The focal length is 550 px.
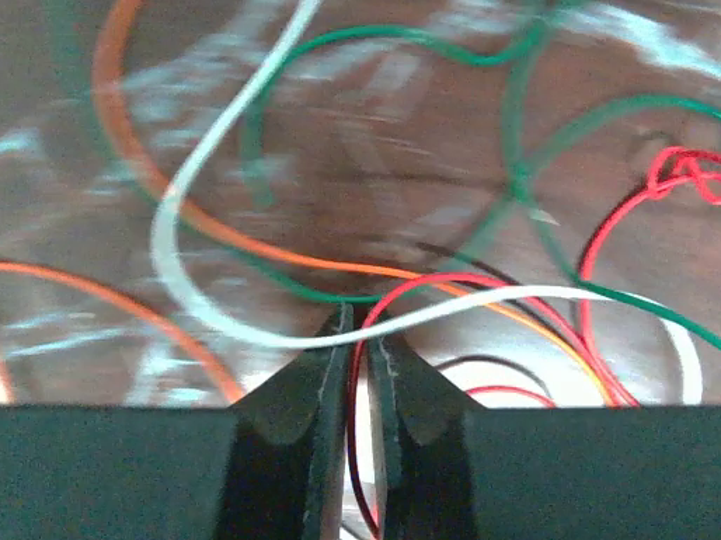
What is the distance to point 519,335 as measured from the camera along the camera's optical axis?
0.151 meters

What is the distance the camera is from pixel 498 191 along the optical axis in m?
0.141

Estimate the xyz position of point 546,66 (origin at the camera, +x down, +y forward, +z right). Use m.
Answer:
(-0.050, 0.133, 0.046)

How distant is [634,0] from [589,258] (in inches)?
2.52

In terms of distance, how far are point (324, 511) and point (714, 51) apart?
0.451 ft

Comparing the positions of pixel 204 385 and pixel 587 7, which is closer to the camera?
pixel 587 7

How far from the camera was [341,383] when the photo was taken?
0.108 metres

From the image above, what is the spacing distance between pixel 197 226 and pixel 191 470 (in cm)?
11.9

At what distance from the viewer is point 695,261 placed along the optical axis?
14.5 centimetres

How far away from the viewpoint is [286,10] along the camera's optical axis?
0.130 m

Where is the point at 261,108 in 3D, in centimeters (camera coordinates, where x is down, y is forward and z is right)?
(-4.1, 13.6, -2.5)

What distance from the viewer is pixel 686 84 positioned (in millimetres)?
133

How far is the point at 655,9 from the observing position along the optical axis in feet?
0.422

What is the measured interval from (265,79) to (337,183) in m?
0.031

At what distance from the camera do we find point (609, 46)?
0.131 metres

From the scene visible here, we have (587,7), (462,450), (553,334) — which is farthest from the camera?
(553,334)

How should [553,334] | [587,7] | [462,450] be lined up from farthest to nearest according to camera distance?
[553,334]
[587,7]
[462,450]

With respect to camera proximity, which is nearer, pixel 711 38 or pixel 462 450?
pixel 462 450

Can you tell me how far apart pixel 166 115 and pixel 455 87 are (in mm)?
73

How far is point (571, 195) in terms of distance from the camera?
0.462 ft

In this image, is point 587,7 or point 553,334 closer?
point 587,7

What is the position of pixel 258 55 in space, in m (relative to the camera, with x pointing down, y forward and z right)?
(-0.053, 0.133, -0.025)

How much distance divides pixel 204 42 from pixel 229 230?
0.047 meters
